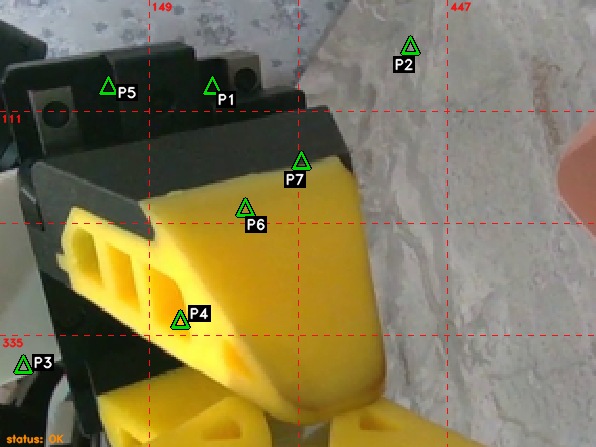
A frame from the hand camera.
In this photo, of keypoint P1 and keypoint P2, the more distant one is keypoint P2.
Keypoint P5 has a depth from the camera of 5.5 inches.
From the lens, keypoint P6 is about 3.5 inches away.
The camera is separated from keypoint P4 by 3.8 inches.
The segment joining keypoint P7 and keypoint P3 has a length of 3.9 inches.
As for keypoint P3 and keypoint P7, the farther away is keypoint P3.
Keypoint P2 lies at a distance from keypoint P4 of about 18.1 inches.
